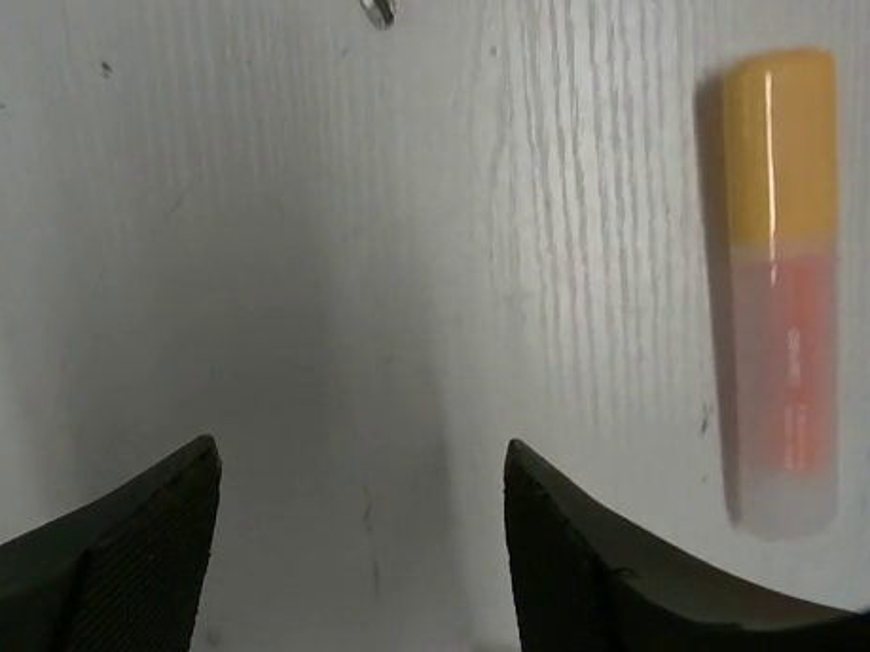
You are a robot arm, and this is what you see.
- Looking at the picture, what's the actual width of the orange-yellow marker located at (779, 97)?
Options: 1.1 cm | 0.5 cm | 4.7 cm | 2.3 cm
- 2.3 cm
- Looking at this picture, how long is the orange-yellow marker located at (779, 97)?
Options: 40.9 cm | 12.3 cm | 22.5 cm
- 12.3 cm
